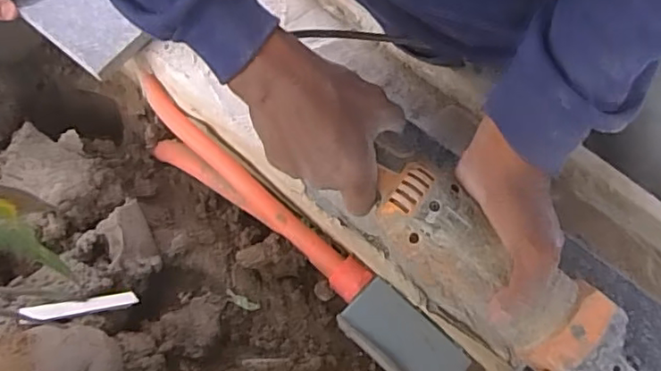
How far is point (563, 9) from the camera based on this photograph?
0.356 m

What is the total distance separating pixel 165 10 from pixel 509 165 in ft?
0.822

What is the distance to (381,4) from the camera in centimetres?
45.0

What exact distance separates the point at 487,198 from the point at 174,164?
0.364 meters

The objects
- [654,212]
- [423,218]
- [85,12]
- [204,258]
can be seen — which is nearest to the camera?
[423,218]

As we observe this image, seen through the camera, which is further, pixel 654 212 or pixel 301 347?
pixel 301 347

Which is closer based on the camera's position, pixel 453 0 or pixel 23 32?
pixel 453 0

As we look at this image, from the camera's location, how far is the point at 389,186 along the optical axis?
17.21 inches

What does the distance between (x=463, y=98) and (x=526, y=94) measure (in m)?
0.181

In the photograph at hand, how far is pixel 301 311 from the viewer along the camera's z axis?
60.6 cm

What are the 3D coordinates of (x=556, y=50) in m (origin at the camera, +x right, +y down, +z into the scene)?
(0.138, -0.083, 0.365)

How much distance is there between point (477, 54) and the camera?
1.510 feet

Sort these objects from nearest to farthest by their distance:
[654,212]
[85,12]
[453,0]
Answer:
[453,0], [654,212], [85,12]

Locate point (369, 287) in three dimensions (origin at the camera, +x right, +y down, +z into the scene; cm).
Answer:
(3.6, 9.4, 54.8)

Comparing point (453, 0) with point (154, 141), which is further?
point (154, 141)

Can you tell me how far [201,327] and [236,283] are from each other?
0.055 meters

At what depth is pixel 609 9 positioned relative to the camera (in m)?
0.336

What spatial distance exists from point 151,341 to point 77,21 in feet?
1.031

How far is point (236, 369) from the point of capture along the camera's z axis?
1.964 ft

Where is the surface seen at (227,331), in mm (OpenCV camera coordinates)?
(-107, 151, 615)

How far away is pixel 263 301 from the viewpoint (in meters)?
0.616

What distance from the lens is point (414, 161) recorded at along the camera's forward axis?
17.21 inches

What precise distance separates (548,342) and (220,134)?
1.142 ft
